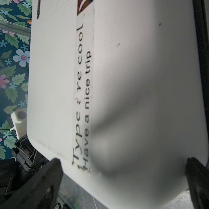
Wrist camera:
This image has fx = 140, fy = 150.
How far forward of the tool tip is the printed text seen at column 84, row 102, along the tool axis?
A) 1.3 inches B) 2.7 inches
A
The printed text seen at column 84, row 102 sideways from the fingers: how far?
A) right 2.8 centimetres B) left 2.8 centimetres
B
